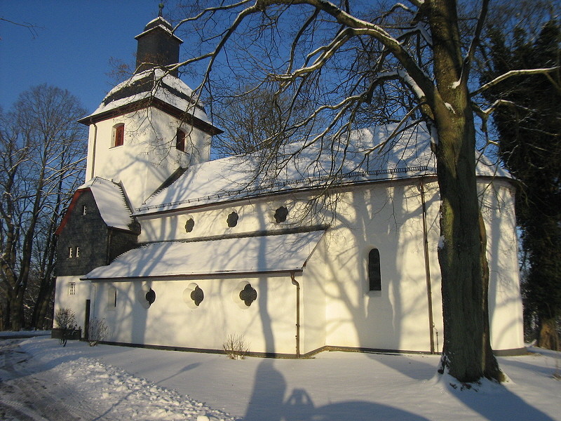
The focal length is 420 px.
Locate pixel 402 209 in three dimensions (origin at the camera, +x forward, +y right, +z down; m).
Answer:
(13.48, 3.93, -0.03)

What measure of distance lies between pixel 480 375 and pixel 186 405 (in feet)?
15.9

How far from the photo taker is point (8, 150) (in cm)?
2600

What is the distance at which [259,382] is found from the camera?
886 cm

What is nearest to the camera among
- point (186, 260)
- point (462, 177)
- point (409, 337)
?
point (462, 177)

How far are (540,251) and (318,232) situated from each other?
7.61 metres

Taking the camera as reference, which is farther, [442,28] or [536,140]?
[536,140]

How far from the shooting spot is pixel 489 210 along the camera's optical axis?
42.8 ft

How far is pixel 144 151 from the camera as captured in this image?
20781mm

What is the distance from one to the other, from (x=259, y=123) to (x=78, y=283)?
13.0 m

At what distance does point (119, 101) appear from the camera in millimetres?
21875

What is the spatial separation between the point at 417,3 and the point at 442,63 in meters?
1.37

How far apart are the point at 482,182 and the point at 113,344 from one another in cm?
1459

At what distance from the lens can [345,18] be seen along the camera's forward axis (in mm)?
7703

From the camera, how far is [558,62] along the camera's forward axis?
684 centimetres

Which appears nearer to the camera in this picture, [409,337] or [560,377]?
[560,377]

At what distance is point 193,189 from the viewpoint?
1867 centimetres

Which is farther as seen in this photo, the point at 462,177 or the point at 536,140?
the point at 536,140

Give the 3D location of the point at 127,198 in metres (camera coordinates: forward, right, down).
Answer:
(20.69, -7.55, -0.57)

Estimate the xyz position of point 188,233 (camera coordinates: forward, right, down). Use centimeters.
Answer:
(1797, -395, 98)

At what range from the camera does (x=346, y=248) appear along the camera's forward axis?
14.1 m

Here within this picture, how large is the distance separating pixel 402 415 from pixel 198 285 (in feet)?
32.3

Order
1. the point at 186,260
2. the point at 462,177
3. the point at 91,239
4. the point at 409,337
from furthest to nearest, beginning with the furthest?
the point at 91,239, the point at 186,260, the point at 409,337, the point at 462,177
